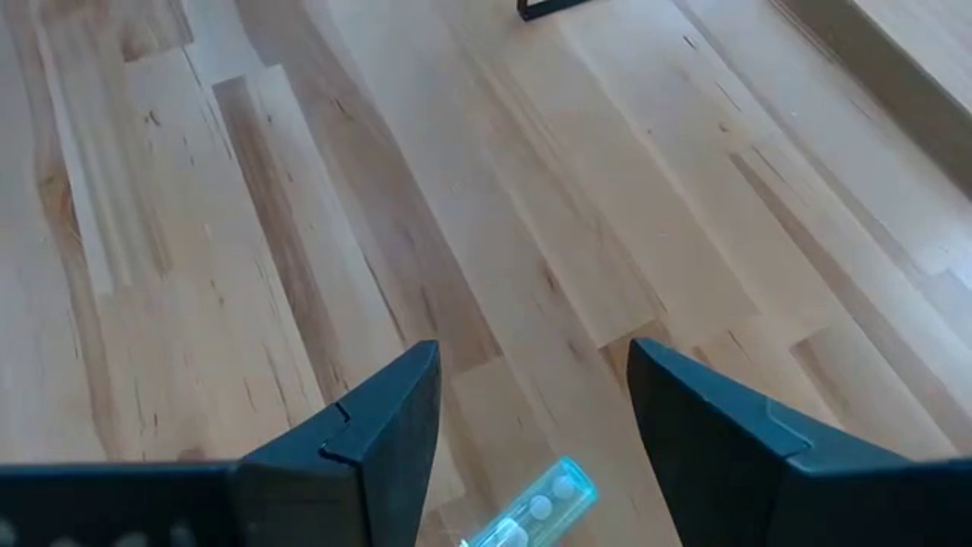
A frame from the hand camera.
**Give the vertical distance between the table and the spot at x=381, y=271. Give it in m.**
0.000

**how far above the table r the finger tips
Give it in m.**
0.137

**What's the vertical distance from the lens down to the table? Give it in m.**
0.244

